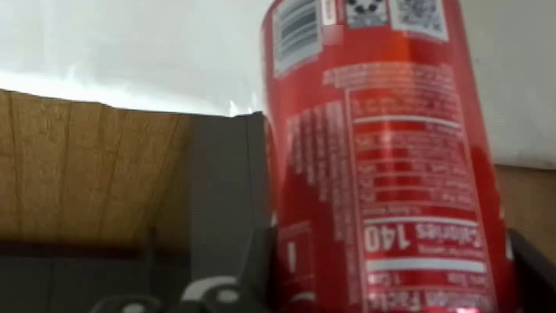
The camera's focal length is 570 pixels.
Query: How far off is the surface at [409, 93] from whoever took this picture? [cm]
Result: Somewhere near 14.7 cm.
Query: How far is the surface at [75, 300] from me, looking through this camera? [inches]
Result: Somewhere near 74.1 in.
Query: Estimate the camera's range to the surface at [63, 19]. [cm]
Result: Roughly 33.1 cm.
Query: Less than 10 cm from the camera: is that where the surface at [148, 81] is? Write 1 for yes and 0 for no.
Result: 0
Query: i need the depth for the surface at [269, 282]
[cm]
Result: Approximately 14.2 cm.
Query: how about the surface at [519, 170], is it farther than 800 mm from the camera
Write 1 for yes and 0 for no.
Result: 0
